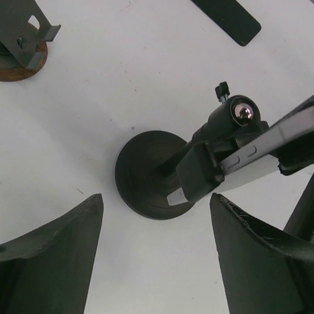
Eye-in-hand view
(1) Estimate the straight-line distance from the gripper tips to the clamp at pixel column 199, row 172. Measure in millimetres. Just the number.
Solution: 29
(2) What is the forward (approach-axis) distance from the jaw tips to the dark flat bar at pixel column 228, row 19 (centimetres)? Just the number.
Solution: 40.3
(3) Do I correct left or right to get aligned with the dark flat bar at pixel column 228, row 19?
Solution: right
